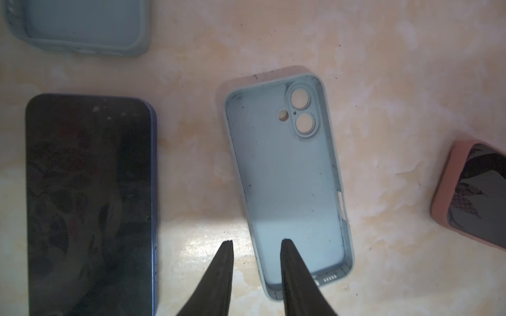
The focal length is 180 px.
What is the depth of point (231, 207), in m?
0.132
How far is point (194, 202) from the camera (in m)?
0.128
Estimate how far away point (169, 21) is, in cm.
12.0
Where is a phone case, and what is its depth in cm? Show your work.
Pixel: (287, 169)
Edges: (242, 196), (340, 176)
Span in pixels = √((340 - 242)² + (196 - 176)²) = 100 px
Actual span ≈ 7.9 cm
Depth = focal length × actual span / span in pixels = 180 × 7.9 / 100 = 14.2 cm
